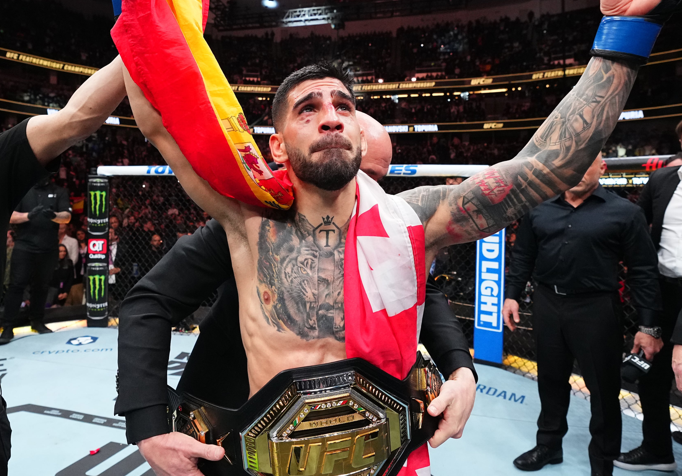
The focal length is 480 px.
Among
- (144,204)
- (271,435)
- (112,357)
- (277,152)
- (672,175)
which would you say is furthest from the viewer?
(144,204)

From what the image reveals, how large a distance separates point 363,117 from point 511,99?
18.1m

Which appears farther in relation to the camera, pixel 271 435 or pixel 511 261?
pixel 511 261

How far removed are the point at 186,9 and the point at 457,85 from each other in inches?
693

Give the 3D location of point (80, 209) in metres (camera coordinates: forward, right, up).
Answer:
(12.23, -6.84, 0.75)

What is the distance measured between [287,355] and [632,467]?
2.57 meters

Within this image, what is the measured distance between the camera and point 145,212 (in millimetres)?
9623

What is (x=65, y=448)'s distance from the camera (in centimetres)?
279

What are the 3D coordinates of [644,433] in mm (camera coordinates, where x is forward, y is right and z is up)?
(2829, 1694, -1082)

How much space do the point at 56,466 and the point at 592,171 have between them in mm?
3238

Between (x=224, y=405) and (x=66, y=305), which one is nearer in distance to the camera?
(x=224, y=405)

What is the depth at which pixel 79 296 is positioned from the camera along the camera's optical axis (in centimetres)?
664

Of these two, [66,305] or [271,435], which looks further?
[66,305]

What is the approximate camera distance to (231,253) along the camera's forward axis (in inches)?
48.2

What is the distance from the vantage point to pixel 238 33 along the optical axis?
19.9m

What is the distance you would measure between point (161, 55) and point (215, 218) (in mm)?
426

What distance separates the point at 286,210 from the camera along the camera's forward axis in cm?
121

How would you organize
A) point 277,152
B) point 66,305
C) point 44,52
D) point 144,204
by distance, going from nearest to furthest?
1. point 277,152
2. point 66,305
3. point 144,204
4. point 44,52

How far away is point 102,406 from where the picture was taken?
3.33m

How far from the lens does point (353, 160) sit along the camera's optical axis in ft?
3.80

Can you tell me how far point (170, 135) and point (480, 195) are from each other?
2.48 ft

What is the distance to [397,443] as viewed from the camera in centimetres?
112

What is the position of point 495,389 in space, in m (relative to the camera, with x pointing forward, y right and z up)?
(3.82, 1.18, -1.15)
